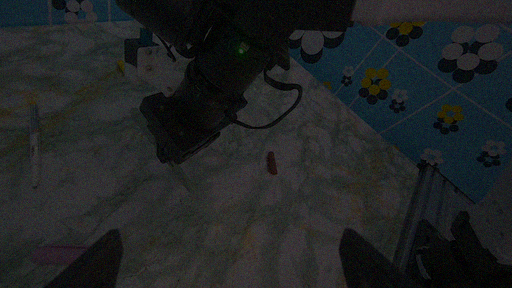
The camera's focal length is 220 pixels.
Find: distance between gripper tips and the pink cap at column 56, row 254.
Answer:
238 mm
